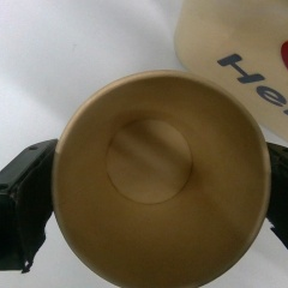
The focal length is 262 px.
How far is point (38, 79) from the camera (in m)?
0.172
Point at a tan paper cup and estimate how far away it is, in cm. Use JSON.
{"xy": [161, 180], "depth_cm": 16.2}
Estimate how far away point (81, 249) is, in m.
0.079
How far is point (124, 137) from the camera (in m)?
0.164
